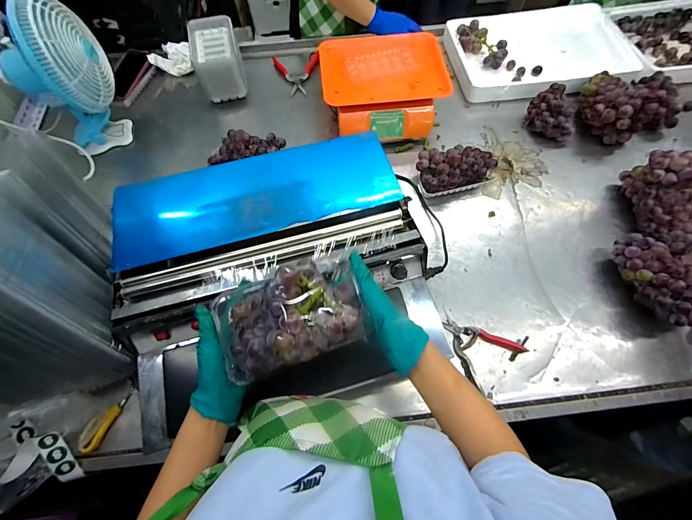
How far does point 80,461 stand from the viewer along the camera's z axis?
0.555 meters

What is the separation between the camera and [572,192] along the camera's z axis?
2.567 ft

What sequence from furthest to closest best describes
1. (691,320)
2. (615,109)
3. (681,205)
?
(615,109)
(681,205)
(691,320)

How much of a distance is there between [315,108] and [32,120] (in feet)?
2.546

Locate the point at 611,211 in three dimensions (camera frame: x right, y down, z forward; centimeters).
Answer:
(64.2, -11.7, 76.7)

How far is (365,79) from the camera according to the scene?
0.776 m

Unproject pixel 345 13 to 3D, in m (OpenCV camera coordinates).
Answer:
(-0.001, -0.735, 0.945)

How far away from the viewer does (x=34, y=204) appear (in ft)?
1.483

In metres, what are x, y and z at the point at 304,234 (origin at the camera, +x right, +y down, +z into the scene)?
(-0.069, -0.042, 0.529)

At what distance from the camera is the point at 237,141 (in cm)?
73.7

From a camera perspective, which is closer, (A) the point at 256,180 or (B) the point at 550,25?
(A) the point at 256,180

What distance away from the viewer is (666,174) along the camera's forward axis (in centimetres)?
66.1

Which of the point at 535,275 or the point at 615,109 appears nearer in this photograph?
the point at 535,275

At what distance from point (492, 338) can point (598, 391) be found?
20.9 cm

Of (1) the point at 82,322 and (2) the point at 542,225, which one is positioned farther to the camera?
(2) the point at 542,225

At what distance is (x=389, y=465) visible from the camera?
0.761ft

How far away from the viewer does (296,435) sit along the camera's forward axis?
278mm

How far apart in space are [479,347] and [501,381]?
7.0 cm

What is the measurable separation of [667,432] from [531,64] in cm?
111.3

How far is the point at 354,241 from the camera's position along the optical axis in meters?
0.518

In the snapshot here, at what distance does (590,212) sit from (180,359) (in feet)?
3.041

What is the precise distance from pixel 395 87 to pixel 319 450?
0.778 metres

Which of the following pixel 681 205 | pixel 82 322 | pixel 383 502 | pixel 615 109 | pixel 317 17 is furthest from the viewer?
pixel 317 17
